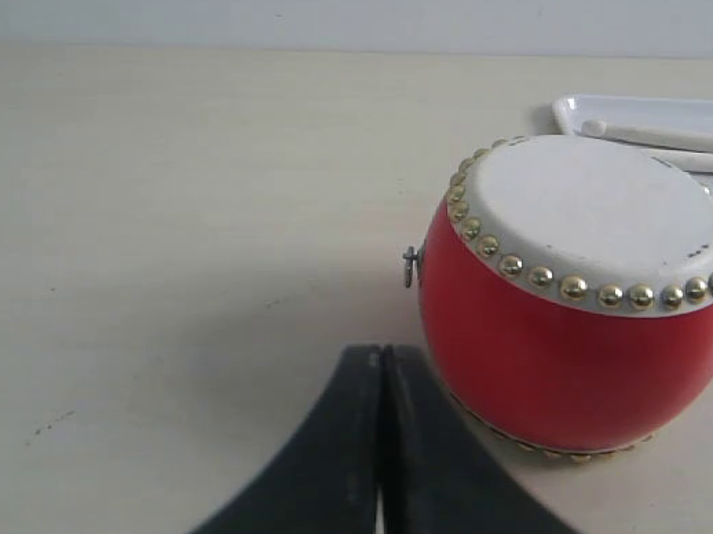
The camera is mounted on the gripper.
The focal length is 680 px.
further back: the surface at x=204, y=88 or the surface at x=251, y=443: The surface at x=204, y=88
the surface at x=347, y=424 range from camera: 0.090 meters
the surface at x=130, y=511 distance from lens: 0.287 meters
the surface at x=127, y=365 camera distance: 0.347 meters
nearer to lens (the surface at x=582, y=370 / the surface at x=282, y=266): The surface at x=582, y=370
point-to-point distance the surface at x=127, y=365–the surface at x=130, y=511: 0.081 meters
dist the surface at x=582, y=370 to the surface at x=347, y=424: 0.186 meters
